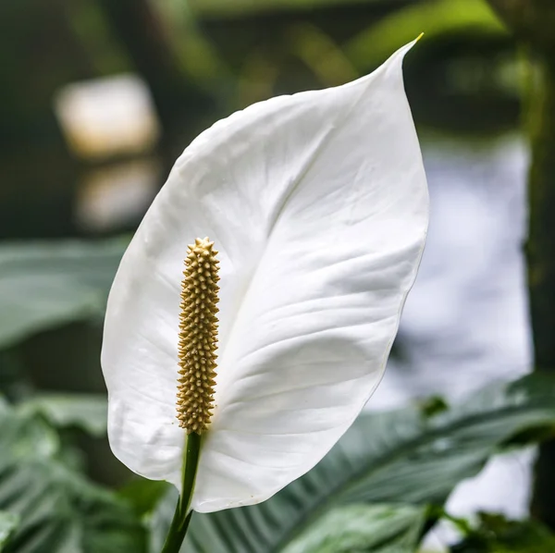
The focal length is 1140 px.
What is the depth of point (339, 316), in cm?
33.6
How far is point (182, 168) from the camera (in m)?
0.346
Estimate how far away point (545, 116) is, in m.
0.506
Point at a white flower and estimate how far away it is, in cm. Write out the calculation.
Position in the image: (276, 283)
Edge pixels: (176, 483), (413, 43)
Size in the image = sqrt((413 - 176)^2 + (483 - 43)^2) = 500 px
Real size ≈ 15.0 cm
Distance from the camera = focal length * real size / size in the image = 1140 * 15.0 / 500 = 34.2 cm
